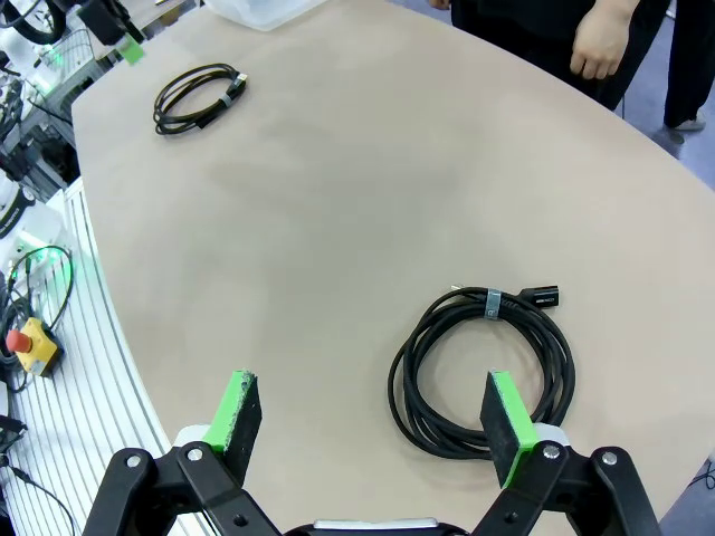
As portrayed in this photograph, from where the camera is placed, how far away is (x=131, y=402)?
20.40 inches

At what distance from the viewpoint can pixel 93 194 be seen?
0.52 meters

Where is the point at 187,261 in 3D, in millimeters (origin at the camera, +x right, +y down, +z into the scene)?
(-189, -17, 415)

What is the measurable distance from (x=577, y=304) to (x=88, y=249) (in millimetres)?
825

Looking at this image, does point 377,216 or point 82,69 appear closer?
point 377,216

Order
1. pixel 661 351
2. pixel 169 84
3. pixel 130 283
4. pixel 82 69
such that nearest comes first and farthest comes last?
pixel 661 351 < pixel 130 283 < pixel 169 84 < pixel 82 69

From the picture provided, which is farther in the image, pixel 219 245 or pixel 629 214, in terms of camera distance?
pixel 219 245

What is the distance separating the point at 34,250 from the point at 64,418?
1.248 feet

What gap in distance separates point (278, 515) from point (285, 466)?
0.140ft

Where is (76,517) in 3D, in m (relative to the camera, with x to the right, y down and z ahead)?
(-0.454, 0.385, 0.447)

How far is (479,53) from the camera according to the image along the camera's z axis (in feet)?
1.55

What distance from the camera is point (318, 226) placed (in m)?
0.40

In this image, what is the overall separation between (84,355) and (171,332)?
1.155ft

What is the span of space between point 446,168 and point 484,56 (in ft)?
0.70

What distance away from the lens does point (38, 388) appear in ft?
1.87

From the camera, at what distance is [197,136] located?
20.18 inches

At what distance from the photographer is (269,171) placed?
0.45 metres

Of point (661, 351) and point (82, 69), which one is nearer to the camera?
point (661, 351)

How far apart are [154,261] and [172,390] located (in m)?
0.16

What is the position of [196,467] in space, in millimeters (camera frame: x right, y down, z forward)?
(-38, 44, 82)

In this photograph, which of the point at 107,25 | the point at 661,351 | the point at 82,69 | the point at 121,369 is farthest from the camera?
the point at 82,69

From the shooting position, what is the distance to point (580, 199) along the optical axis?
349mm

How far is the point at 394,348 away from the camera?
32.7 cm
